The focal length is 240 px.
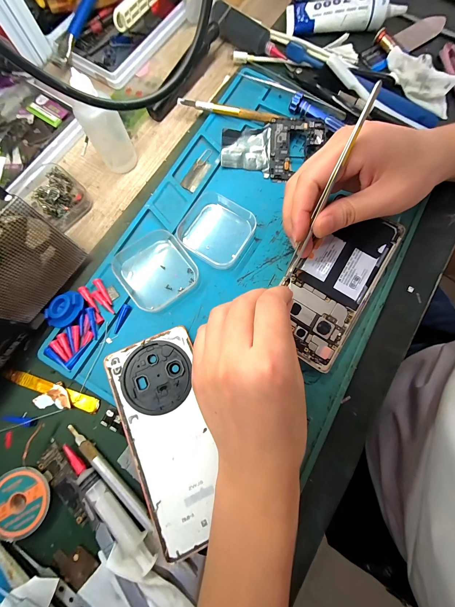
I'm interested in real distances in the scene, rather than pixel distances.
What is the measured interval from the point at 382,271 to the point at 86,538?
13.04 inches

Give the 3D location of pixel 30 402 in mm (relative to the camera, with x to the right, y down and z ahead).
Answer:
(-168, 84, 204)

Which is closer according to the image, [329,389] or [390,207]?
[390,207]

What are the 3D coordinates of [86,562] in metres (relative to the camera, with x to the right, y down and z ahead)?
(-0.105, 0.192, 0.178)

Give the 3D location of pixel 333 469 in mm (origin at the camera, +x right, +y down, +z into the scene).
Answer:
(86, 135, 195)

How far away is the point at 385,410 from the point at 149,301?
1.134 feet

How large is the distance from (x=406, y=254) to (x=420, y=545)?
0.878 ft

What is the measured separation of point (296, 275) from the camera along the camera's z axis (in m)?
0.223

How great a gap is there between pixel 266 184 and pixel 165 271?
13.9 centimetres

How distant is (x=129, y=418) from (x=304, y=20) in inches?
18.67

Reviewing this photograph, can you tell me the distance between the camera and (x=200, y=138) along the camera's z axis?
260 mm

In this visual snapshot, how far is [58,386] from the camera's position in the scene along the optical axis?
20.6cm

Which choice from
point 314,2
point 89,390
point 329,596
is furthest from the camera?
point 329,596

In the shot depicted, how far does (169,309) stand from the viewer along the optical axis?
0.726 ft

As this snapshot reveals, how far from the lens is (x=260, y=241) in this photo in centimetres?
23.9

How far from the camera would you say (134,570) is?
0.170 meters

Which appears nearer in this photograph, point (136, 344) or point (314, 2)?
point (136, 344)

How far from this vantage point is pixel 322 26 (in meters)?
0.287

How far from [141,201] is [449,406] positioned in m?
0.392

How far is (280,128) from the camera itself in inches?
9.92

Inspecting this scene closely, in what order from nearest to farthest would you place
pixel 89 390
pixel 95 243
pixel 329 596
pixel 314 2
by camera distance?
pixel 89 390
pixel 95 243
pixel 314 2
pixel 329 596

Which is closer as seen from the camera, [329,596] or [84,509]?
[84,509]

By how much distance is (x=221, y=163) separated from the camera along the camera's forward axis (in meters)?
0.253
